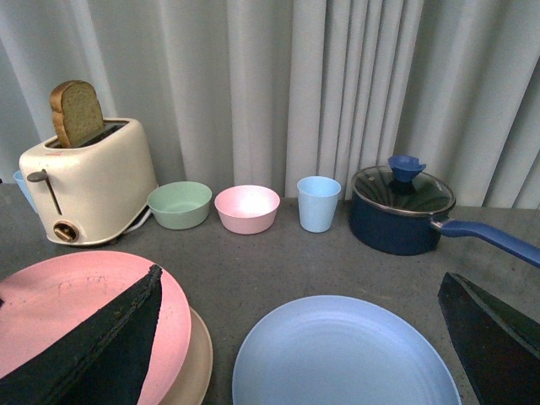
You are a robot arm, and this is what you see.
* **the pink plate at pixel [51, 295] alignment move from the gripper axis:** 27.2 cm to the left and 22.4 cm down
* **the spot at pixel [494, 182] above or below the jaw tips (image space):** above
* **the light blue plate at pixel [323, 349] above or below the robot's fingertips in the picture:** below
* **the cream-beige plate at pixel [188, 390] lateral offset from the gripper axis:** 9.0 cm to the left
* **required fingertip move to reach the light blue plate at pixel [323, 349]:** 5.3 cm to the right, 26.8 cm down and 17.7 cm forward
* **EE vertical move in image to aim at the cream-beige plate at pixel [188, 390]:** down
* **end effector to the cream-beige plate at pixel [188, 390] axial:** 12.0 cm
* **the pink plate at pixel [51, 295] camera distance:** 40.1 cm
